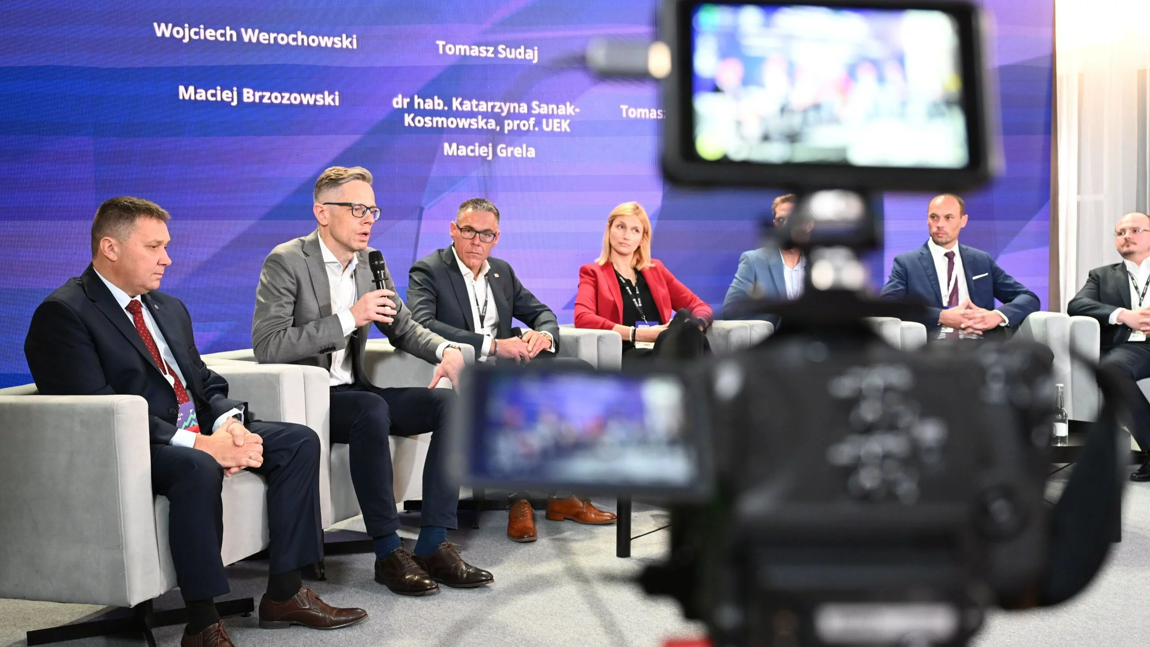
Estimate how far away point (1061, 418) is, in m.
3.992
